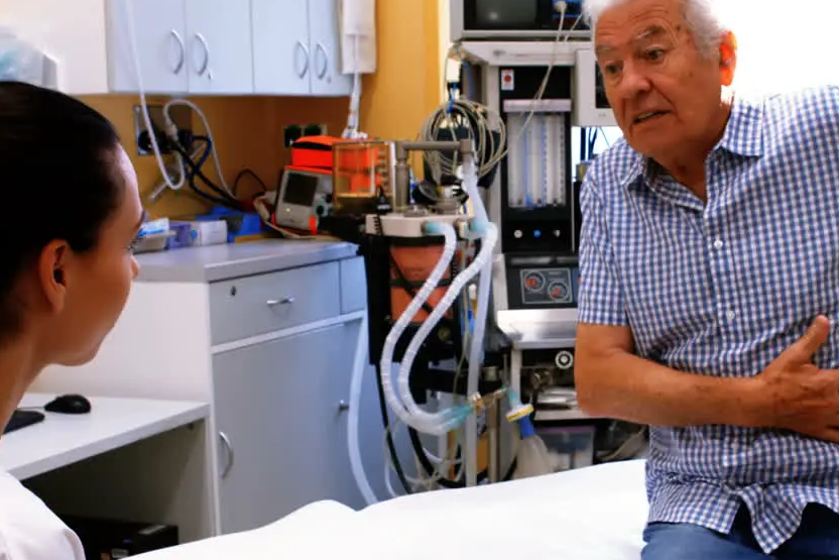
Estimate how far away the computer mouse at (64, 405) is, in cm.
242.4
